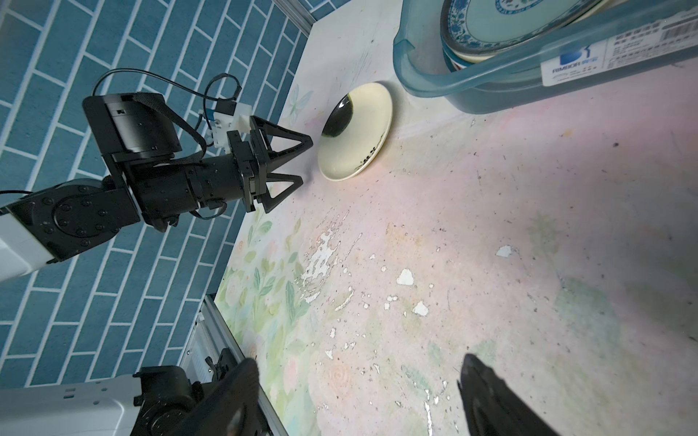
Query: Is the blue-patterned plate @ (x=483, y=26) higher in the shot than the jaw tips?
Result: Yes.
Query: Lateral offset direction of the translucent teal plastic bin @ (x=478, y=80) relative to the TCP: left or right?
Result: Hmm, right.
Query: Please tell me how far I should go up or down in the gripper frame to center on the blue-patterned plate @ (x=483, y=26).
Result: Go 14.1 centimeters up.
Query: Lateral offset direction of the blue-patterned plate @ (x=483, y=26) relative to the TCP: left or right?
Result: Hmm, right.
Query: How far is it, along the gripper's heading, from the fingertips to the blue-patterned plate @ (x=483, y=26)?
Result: Roughly 22.0 centimeters.
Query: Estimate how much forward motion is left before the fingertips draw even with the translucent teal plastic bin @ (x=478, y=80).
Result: Approx. 15.4 centimeters.
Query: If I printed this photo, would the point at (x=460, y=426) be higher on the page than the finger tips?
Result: No.
